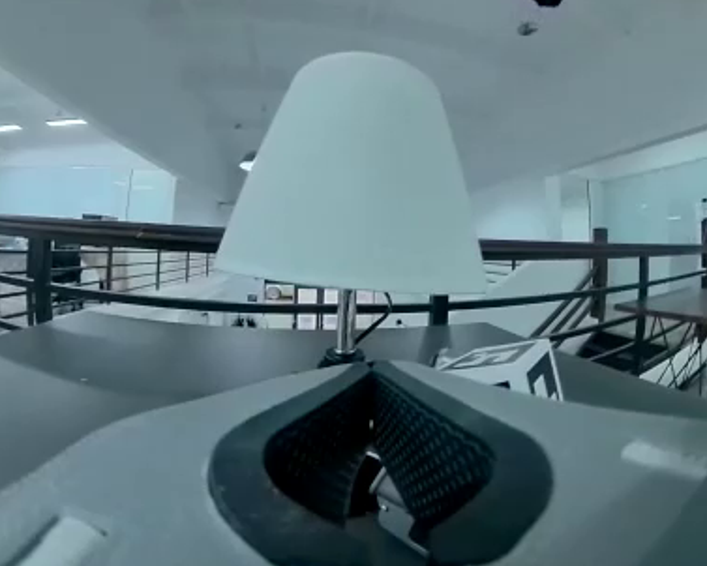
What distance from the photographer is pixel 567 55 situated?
7.742 ft

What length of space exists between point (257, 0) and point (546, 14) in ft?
10.97

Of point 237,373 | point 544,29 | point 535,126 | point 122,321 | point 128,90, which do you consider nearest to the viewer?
point 237,373

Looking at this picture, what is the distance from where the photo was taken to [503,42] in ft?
8.04

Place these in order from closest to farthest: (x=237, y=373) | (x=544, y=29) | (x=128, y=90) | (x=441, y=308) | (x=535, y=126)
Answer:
(x=237, y=373) < (x=441, y=308) < (x=544, y=29) < (x=128, y=90) < (x=535, y=126)

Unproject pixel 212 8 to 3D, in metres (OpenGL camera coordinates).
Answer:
(-1.749, 3.067, -2.156)

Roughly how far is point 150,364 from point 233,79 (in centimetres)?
485.9

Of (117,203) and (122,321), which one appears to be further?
(117,203)

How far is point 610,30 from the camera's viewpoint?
170.3 cm

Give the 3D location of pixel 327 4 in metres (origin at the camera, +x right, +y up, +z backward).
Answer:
(-0.364, 3.051, -2.206)

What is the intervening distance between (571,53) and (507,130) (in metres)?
2.10

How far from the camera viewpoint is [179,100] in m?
3.69

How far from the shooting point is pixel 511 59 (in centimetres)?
273.3

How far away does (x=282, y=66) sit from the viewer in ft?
11.02

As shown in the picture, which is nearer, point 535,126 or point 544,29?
point 544,29

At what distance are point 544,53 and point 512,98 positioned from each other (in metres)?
1.20

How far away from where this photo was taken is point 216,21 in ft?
7.79

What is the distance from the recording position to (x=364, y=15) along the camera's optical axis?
2.37m

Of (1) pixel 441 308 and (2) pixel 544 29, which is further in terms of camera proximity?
(2) pixel 544 29

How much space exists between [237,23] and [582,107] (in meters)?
5.18

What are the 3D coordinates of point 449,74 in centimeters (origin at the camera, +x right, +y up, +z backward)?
(140.8, 306.6, -330.3)

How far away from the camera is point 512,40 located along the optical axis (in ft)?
7.80

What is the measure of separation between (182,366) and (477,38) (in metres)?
4.17
